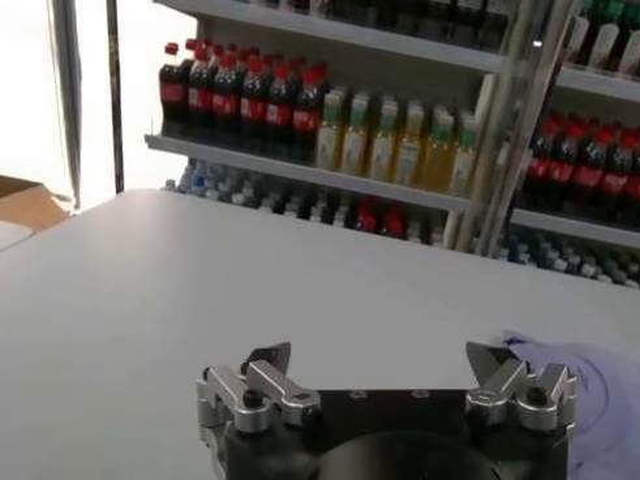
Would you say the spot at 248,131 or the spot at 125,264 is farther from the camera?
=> spot at 248,131
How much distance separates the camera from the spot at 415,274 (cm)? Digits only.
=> 55.6
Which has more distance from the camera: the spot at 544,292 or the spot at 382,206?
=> spot at 382,206
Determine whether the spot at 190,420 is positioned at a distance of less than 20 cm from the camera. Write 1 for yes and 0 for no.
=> 0
